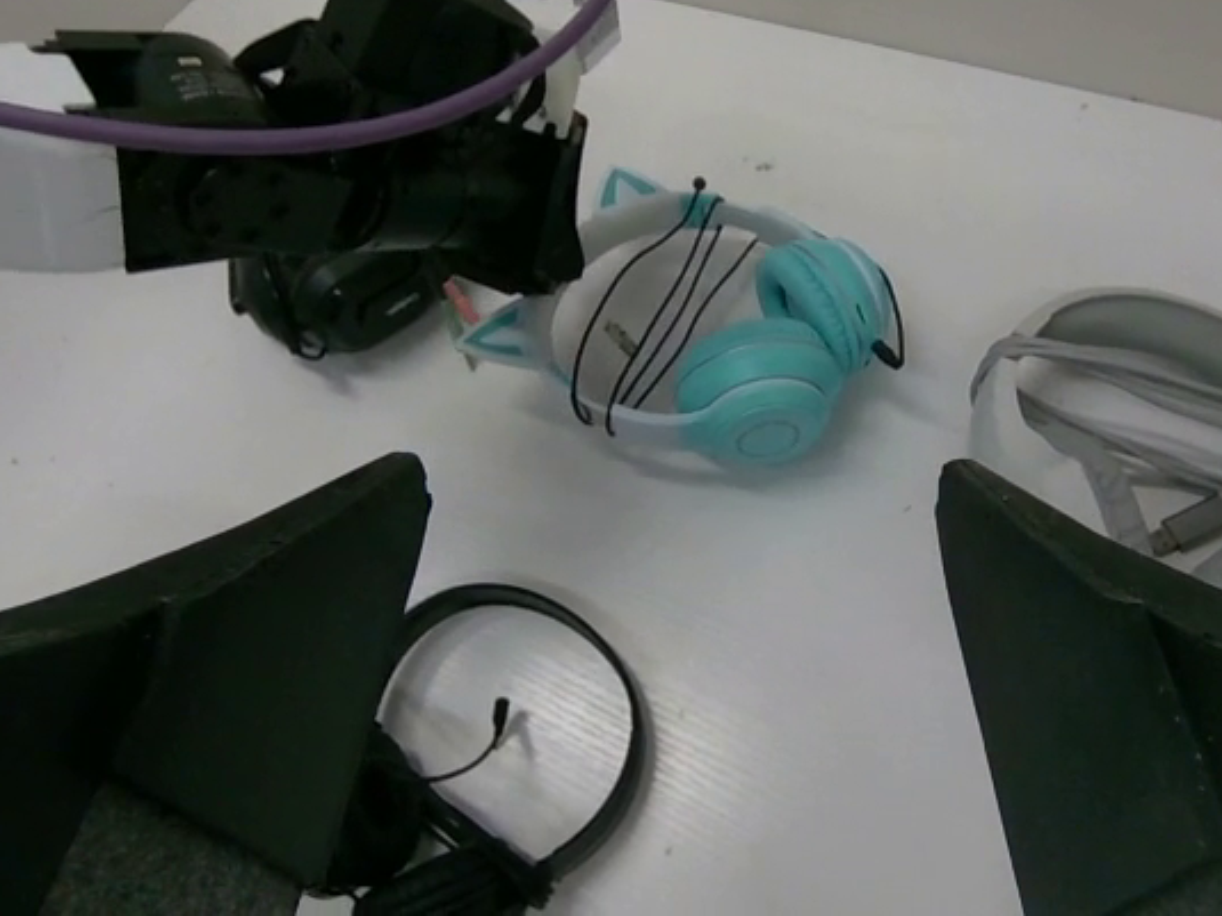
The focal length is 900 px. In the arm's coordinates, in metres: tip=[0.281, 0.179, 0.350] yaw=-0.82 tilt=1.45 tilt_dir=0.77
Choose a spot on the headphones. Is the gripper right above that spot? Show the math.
Headphones: at (729, 341)
Going straight down, the gripper lands at: (787, 781)
Error right in the image ≈ -0.018 m
Error up in the image ≈ 0.197 m
Image right, in the arm's axes = (cos(yaw), sin(yaw)) = (cos(-0.82), sin(-0.82)) = (0.682, -0.731)
Image up, in the arm's axes = (-sin(yaw), cos(yaw)) = (0.731, 0.682)
Move = error right × image right + error up × image up = -0.018 × (0.682, -0.731) + 0.197 × (0.731, 0.682) = (0.132, 0.148) m
Goal = tip + move = (0.281, 0.179) + (0.132, 0.148) = (0.413, 0.327) m
Length of the move = √(0.132² + 0.148²) = 0.198 m
Lined up (within 0.02 m)? 0.198 ≥ 0.02, so no
